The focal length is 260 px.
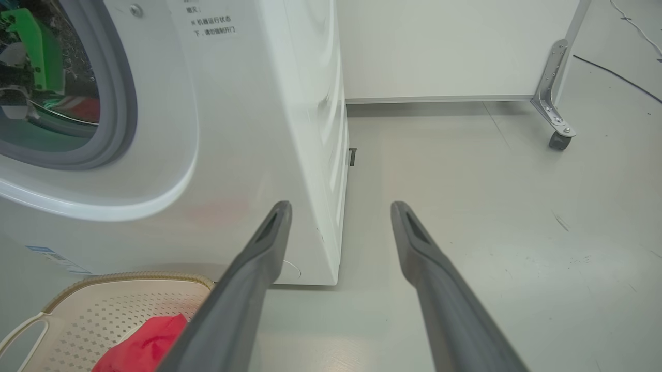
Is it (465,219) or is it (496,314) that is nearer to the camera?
(496,314)

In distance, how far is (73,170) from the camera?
29.1 centimetres

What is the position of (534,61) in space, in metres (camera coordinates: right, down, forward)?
(0.540, -0.331, 0.649)

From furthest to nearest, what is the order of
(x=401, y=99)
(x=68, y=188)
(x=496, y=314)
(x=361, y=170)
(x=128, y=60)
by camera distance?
(x=401, y=99) → (x=361, y=170) → (x=496, y=314) → (x=68, y=188) → (x=128, y=60)

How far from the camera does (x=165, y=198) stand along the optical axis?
0.300m

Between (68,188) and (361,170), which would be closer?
(68,188)

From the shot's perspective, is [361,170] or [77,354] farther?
[361,170]

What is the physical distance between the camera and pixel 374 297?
1.426ft

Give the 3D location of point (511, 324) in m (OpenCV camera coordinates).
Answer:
(0.281, 0.215, 0.383)

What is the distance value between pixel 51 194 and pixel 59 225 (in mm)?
52

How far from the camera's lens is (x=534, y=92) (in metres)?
0.710

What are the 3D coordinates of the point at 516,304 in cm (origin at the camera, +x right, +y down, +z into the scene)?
(30.3, 19.3, 40.4)

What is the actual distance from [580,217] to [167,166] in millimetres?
733

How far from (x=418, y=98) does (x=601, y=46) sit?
3.623ft

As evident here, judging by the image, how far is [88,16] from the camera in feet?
0.550

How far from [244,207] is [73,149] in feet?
0.668

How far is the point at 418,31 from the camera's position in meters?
0.636

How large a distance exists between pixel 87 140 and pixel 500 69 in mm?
882

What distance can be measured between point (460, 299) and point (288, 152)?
184 millimetres

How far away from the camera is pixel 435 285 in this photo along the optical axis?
0.069 meters

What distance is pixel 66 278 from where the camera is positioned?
52.8 centimetres

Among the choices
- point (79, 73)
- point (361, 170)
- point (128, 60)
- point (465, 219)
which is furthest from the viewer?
point (361, 170)

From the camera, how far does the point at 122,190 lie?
31.2 cm
